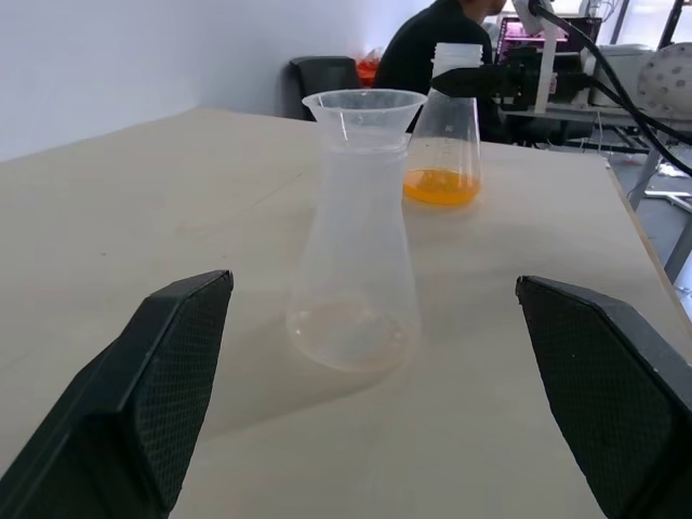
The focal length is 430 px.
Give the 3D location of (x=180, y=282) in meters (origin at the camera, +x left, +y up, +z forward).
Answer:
(0.034, -0.005, 0.087)

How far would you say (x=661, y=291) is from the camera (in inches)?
13.73

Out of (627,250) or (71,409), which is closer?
(71,409)

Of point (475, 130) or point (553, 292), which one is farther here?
point (475, 130)

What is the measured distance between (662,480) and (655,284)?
37.0 cm

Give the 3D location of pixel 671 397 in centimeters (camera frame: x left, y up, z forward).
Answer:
(-4.5, -1.9, 5.8)

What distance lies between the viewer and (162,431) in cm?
6.5

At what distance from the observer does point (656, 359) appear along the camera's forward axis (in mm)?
63

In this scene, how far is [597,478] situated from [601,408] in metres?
0.012

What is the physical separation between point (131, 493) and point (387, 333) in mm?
206

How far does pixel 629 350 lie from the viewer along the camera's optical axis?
65 millimetres

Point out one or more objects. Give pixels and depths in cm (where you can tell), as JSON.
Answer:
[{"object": "larger flask", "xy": [448, 130], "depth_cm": 40.7}, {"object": "funnel", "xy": [363, 105]}]

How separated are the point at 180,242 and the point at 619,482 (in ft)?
1.248

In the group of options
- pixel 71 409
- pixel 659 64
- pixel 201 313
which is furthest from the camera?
pixel 659 64

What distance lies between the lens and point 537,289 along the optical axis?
0.316 ft

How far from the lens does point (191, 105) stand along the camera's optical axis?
0.819m

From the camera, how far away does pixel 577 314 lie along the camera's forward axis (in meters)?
0.078

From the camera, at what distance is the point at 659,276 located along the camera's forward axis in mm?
370
